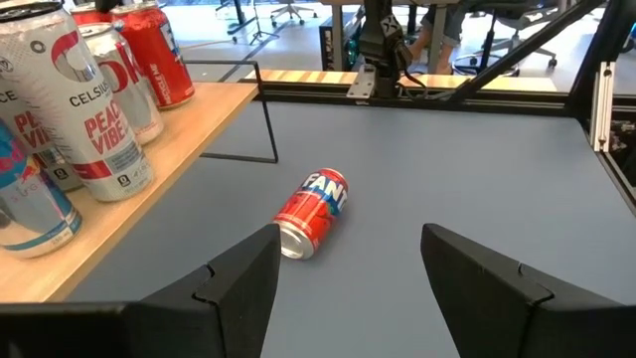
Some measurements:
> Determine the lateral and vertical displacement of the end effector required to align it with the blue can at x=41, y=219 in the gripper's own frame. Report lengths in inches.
The sideways and vertical offset from the gripper's axis to the blue can at x=41, y=219 is 8.5 in to the left and 2.0 in down.
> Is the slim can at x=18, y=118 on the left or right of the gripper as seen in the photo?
Left, no doubt.
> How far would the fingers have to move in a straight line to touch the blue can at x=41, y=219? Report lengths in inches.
About 9.8 in straight-line.
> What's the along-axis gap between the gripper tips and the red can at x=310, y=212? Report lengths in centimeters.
25.1 cm from the fingertips.
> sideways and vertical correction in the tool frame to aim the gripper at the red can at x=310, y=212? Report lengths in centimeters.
Aligning the claw with the red can at x=310, y=212 in the gripper frame takes 2.4 cm to the left and 10.9 cm down.
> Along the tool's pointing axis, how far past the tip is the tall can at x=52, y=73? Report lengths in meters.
0.129 m in the pointing direction.
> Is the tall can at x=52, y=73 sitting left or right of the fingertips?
Looks like left.
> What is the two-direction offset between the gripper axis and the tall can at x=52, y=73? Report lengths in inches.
The gripper should go 7.5 in to the left and 2.0 in up.
